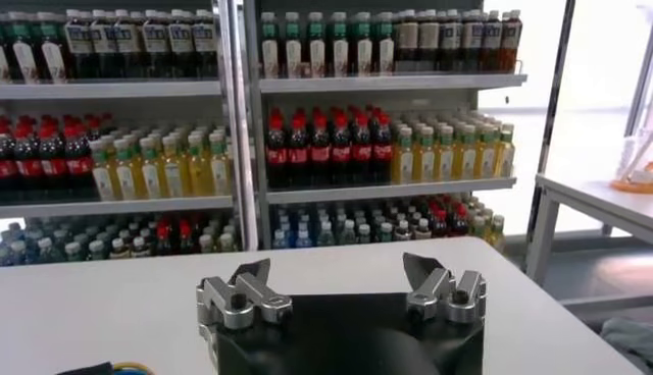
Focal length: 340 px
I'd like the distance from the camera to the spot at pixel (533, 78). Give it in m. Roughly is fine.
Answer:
1.67 meters
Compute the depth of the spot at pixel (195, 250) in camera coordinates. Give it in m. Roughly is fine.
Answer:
1.15 meters
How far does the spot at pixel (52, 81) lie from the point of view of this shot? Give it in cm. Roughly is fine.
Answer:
100 centimeters
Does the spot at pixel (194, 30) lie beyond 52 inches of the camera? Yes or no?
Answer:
no
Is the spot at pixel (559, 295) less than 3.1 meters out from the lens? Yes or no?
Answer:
yes
